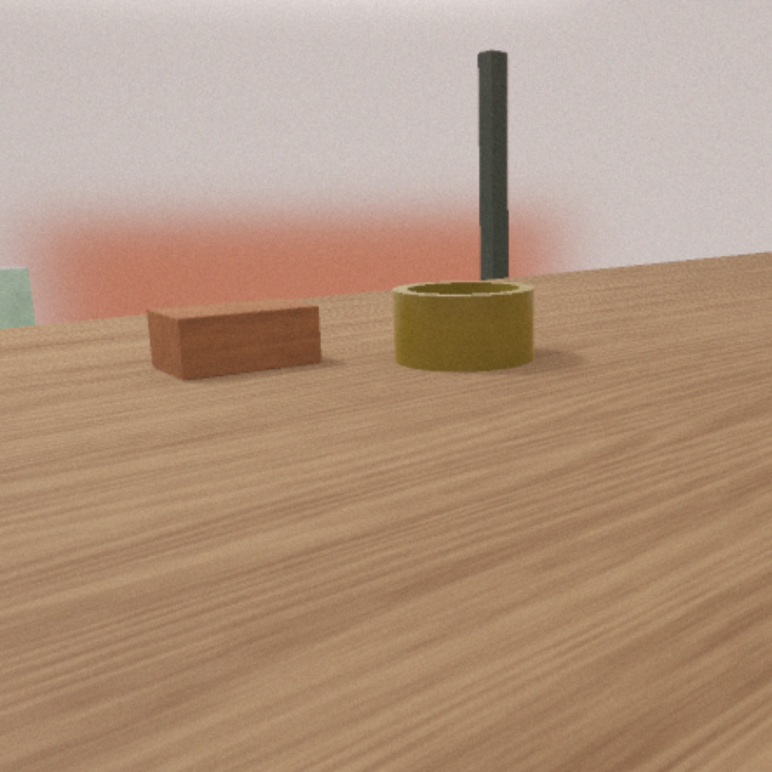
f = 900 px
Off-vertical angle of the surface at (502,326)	0°
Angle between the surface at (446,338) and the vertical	0°
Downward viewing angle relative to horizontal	12°
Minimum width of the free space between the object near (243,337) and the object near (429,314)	4.9 centimetres
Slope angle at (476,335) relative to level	90°
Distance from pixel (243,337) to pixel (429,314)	11.9 centimetres
